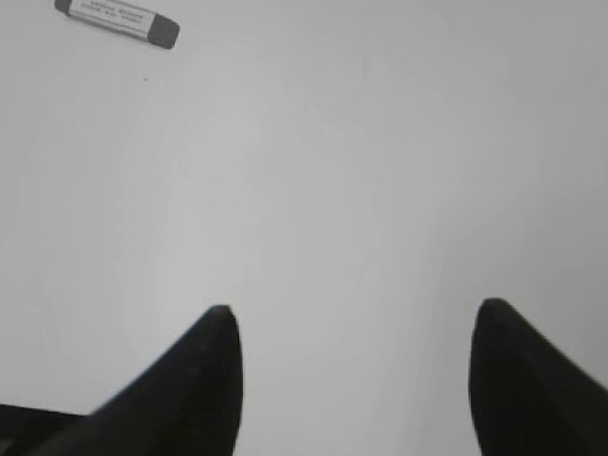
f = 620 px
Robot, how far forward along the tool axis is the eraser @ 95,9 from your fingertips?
About 26 centimetres, forward only.
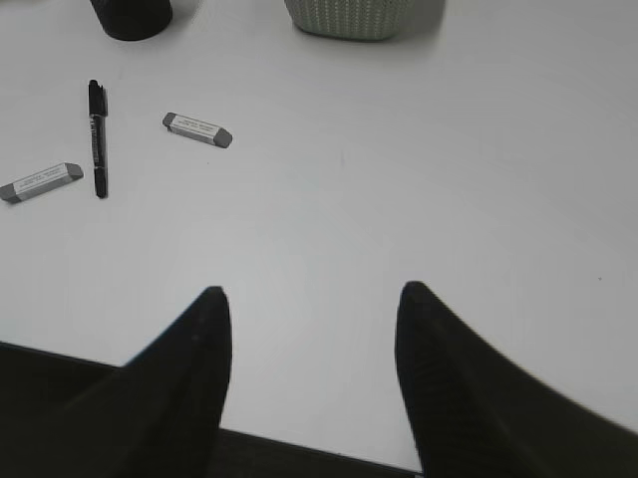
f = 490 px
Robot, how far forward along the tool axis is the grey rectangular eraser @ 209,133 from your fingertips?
About 34 centimetres, forward only.
